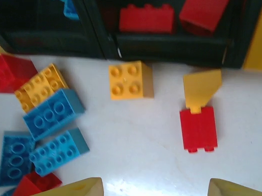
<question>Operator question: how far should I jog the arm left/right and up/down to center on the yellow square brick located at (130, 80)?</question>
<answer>0.9 in to the left, then 0.9 in up</answer>
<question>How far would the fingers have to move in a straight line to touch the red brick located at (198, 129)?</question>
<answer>4.0 in</answer>
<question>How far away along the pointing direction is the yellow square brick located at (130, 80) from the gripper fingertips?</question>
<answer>4.0 in</answer>
